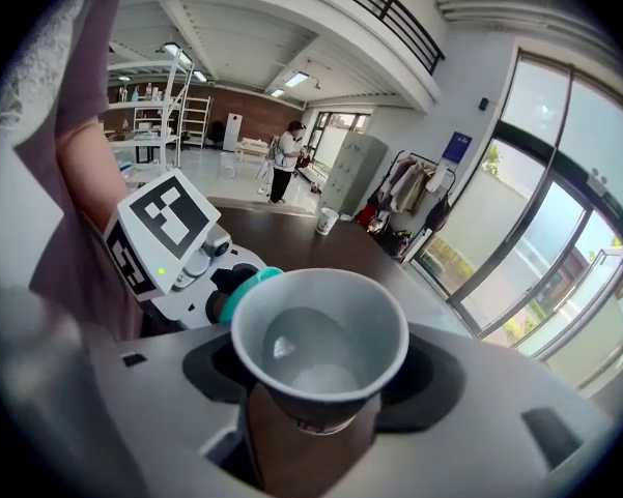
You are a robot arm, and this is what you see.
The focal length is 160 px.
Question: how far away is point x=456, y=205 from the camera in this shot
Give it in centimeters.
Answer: 173.2 cm

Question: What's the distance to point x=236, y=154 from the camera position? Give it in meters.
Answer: 5.112 m

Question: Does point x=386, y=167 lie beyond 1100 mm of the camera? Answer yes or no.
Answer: yes

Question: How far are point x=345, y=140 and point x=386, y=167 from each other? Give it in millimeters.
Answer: 1068 mm

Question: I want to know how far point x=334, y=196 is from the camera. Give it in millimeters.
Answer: 3172 mm

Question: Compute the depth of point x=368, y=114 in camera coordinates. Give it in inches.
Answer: 117.0 in

